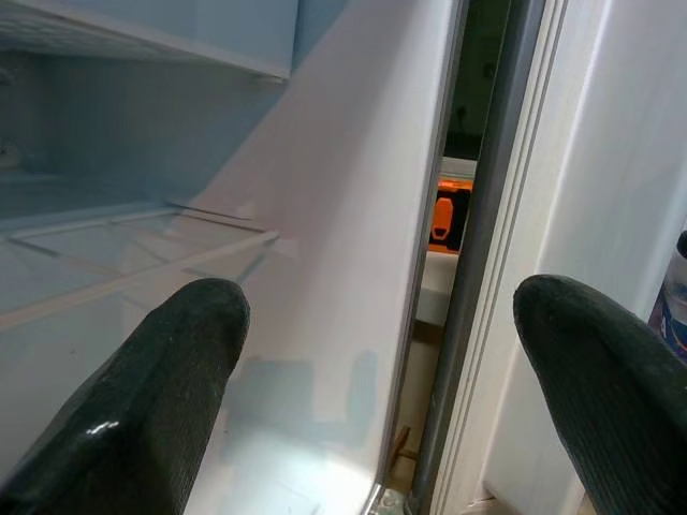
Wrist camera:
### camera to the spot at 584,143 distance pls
About 0.228 m.

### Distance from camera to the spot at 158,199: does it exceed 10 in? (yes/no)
Yes.

